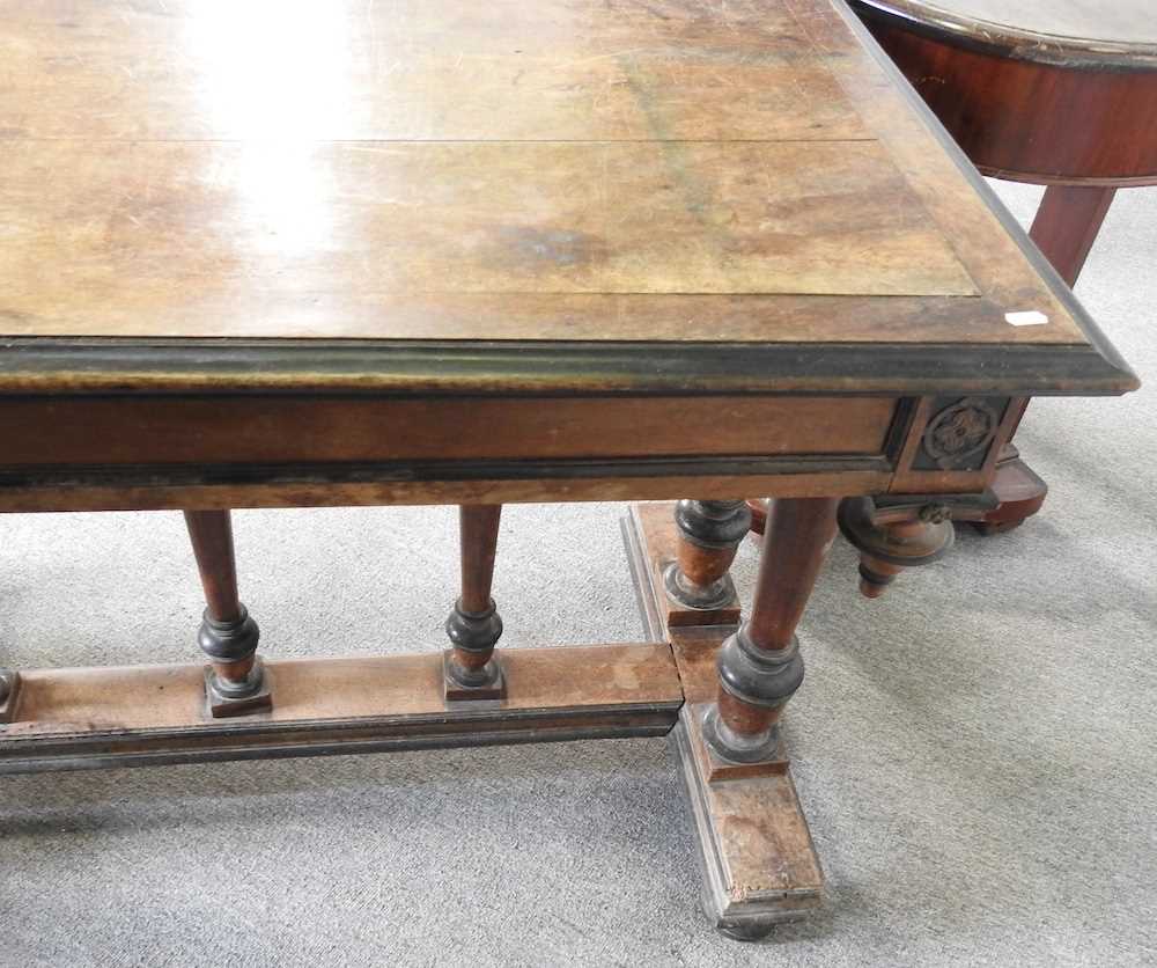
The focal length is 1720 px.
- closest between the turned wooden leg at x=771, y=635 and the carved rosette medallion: carved rosette medallion
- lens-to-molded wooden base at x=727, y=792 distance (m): 2.2
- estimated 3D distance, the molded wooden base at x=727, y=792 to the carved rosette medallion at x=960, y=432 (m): 0.7
